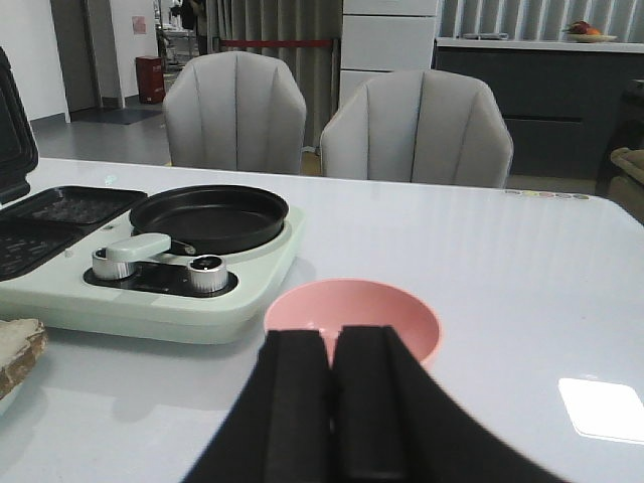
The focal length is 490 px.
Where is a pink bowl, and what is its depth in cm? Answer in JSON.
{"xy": [325, 306], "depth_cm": 42.3}
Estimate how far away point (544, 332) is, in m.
0.47
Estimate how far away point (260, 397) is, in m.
0.09
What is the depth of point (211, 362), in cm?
41.5
